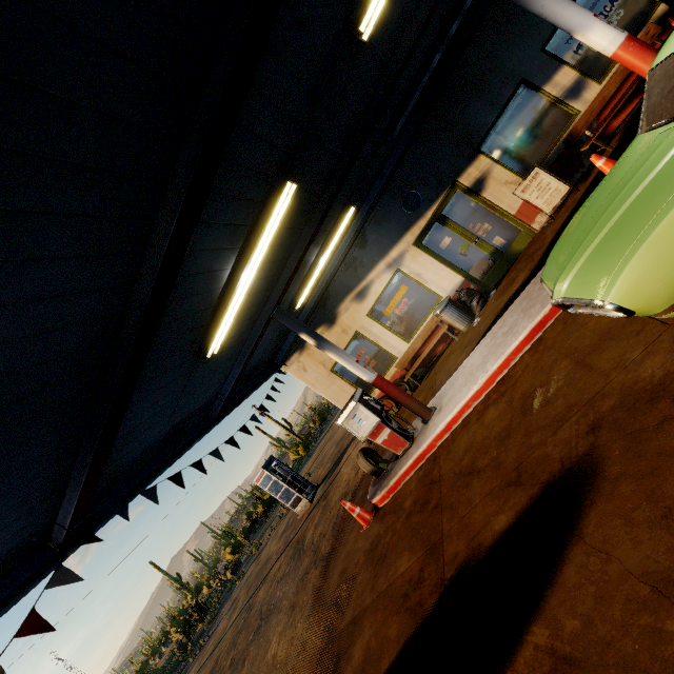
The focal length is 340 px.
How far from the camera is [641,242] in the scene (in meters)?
2.52

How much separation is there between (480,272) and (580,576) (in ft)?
26.7

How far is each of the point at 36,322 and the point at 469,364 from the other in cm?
644

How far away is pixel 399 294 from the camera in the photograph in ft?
33.1

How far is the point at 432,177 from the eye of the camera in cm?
898

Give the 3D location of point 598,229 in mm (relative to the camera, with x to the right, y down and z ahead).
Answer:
(2478, -1022, 3191)

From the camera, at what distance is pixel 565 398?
149 inches

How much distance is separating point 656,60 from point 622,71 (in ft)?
19.8

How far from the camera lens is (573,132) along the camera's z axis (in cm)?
784

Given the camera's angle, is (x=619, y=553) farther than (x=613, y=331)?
No

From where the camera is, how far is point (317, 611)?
21.9 ft

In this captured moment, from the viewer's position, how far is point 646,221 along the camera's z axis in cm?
259

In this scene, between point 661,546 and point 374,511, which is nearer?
point 661,546

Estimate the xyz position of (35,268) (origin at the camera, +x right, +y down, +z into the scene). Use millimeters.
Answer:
(-1981, -453, 2213)

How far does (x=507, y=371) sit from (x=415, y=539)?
2972 mm

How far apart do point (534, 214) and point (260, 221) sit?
7536 mm

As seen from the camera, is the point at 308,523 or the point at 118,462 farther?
the point at 308,523

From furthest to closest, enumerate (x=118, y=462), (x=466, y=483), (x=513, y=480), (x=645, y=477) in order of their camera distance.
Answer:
(x=118, y=462) → (x=466, y=483) → (x=513, y=480) → (x=645, y=477)

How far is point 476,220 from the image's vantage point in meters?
9.09

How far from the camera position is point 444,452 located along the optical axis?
5.76 meters

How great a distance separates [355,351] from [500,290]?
15.1 ft

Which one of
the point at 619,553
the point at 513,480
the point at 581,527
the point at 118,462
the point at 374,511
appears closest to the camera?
the point at 619,553

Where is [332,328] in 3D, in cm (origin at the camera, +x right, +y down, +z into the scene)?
(-15, -29, 1089)
